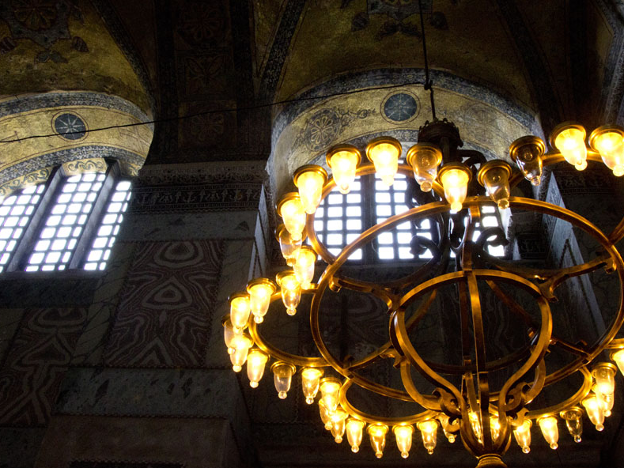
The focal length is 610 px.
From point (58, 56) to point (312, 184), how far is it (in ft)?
19.3

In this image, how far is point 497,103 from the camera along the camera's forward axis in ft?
23.1

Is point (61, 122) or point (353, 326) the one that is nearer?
point (353, 326)

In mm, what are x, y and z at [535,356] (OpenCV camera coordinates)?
(1017, 557, 2792)

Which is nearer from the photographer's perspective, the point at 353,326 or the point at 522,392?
the point at 522,392

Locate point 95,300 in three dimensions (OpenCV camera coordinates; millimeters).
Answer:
(-1928, 587, 5453)

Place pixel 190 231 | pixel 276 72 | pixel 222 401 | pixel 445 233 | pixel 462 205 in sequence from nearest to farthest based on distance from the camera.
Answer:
pixel 462 205
pixel 445 233
pixel 222 401
pixel 190 231
pixel 276 72

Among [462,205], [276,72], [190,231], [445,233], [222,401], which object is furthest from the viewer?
[276,72]

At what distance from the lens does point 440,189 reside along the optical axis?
2940mm

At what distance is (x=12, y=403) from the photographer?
5348mm

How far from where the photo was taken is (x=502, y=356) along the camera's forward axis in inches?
223

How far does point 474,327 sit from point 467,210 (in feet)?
2.88

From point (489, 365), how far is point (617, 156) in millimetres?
1233

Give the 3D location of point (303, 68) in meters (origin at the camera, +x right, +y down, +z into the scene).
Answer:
(-0.10, -1.97, 7.23)

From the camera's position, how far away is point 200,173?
21.2ft

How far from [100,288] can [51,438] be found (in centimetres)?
146

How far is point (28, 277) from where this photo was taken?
6522 millimetres

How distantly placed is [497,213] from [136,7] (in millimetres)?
4851

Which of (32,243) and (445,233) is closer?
(445,233)

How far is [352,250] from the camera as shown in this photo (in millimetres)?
3036

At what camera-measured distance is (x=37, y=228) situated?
7711mm

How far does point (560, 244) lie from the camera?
606 centimetres

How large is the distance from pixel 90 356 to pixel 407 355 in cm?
307
